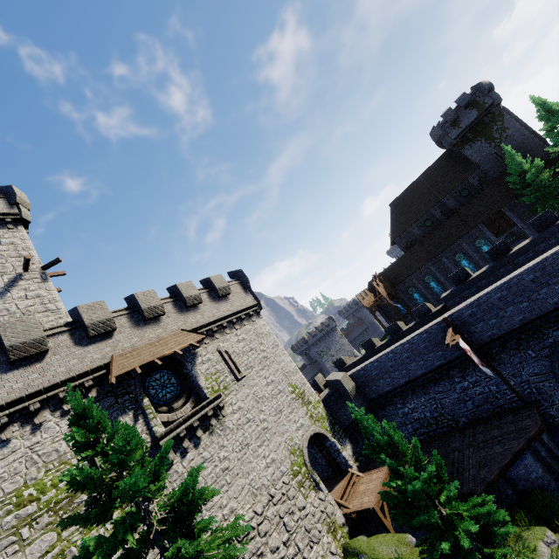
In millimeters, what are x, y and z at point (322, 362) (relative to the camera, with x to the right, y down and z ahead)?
(10983, 21189, 71000)

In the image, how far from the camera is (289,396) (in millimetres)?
20312

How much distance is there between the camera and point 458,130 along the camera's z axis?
127 feet

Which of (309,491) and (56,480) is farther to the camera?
(309,491)

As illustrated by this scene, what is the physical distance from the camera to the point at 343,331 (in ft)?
259

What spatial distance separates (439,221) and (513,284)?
29.2 m

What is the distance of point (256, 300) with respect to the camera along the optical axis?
24.1m

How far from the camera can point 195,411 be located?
49.3 ft

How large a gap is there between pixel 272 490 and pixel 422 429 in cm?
1319

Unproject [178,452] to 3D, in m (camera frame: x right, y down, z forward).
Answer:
(-5.01, 8.60, 13.87)

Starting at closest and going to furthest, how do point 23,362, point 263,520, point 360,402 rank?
point 23,362 < point 263,520 < point 360,402

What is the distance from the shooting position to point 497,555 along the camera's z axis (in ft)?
33.8

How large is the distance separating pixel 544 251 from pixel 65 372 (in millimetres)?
28483

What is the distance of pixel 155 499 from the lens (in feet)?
31.8

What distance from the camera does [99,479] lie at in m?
8.58

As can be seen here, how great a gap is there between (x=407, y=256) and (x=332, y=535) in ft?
125

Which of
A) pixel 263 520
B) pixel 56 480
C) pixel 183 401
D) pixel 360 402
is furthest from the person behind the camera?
pixel 360 402

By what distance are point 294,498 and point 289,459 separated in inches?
76.0

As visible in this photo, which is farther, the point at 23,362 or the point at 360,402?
the point at 360,402

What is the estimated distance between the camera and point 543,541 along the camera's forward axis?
36.3 feet

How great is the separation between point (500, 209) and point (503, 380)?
26870 mm

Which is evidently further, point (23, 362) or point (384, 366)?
point (384, 366)

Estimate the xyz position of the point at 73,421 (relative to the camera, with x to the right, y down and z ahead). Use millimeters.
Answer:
(-7003, 4832, 9516)
